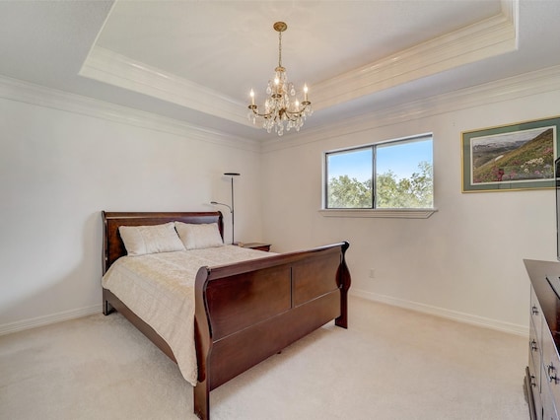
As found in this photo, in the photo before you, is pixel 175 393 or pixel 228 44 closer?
pixel 175 393

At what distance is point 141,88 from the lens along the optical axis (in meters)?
3.07

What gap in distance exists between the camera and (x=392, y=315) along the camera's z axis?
3178 mm

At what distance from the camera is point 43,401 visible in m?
1.83

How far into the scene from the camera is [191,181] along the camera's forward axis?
4.24 metres

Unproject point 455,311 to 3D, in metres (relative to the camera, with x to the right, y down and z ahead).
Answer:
(1.99, 1.15, 3.07)

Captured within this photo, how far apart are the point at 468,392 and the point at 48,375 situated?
3.05 metres

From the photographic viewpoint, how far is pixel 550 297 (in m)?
1.24

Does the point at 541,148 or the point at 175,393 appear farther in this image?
the point at 541,148

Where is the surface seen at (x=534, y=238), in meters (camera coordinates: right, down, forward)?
(2.49, 0.27, 2.63)

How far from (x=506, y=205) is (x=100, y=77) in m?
4.33

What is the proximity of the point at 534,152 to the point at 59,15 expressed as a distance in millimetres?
4135

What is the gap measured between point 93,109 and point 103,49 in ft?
2.80

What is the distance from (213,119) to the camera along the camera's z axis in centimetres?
393

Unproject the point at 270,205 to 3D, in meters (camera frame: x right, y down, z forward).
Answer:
(-0.17, -0.08, 5.07)

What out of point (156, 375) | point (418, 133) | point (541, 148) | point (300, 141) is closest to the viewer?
point (156, 375)

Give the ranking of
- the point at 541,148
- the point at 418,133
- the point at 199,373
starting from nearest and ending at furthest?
the point at 199,373
the point at 541,148
the point at 418,133

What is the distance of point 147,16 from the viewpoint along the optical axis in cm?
225

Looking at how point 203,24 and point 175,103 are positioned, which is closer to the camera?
point 203,24

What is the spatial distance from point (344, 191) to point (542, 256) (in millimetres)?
2340

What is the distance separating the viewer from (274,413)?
66.8 inches

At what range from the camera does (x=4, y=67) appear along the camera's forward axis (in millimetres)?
2565

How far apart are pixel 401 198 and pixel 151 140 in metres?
3.49
